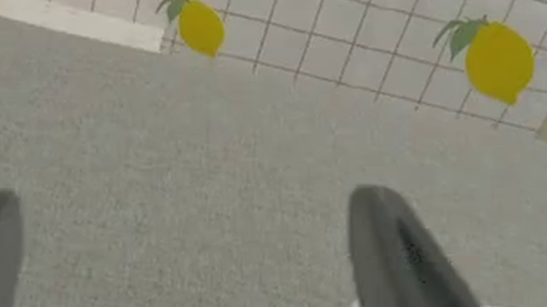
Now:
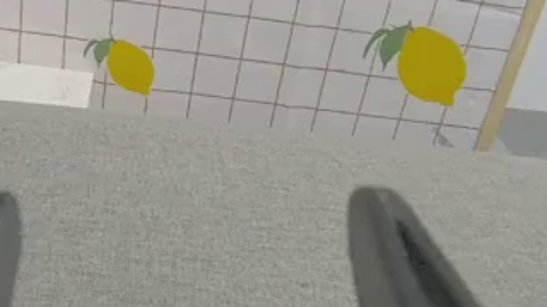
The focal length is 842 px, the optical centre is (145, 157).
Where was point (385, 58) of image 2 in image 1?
[454, 50]
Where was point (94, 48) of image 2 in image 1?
[168, 6]
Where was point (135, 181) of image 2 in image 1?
[246, 133]
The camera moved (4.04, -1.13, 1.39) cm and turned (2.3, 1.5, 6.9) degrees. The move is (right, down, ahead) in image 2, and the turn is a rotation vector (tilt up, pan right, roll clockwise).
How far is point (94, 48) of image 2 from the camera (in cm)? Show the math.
Match in image 1: (168, 6)
Lens distortion: small
Without the rotation = (168, 6) rotated by (-2.3, -1.5, -6.9) degrees = (130, 40)
Parallax in x = 130 - 94 = 36 px
Pixels from centre = 130 - 145 = -15 px
Depth = (focal length × move right - pixels from centre × move ahead) / parallax = (842 × 4.04 - (-15) × 1.39) / 36 = (3401.68 - (-20.85)) / 36 = 3422.53 / 36 = 95.1 cm
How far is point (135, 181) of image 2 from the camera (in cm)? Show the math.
Match in image 1: (246, 133)
Lens distortion: small
Without the rotation = (246, 133) rotated by (-2.3, -1.5, -6.9) degrees = (222, 156)
Parallax in x = 222 - 135 = 87 px
Pixels from centre = 222 - 145 = 77 px
Depth = (focal length × move right - pixels from centre × move ahead) / parallax = (842 × 4.04 - 77 × 1.39) / 87 = (3401.68 - 107.03) / 87 = 3294.65 / 87 = 37.9 cm
